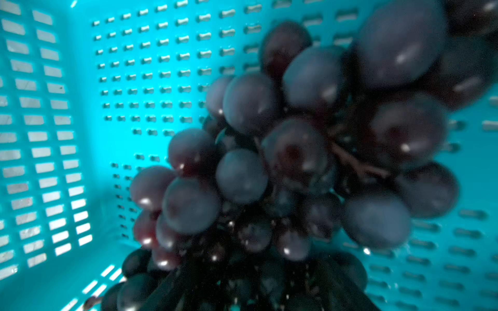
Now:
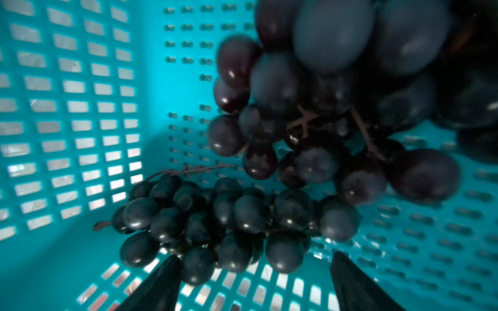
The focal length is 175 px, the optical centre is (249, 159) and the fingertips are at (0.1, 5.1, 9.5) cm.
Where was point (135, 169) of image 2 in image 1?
[81, 219]
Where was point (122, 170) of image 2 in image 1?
[65, 223]
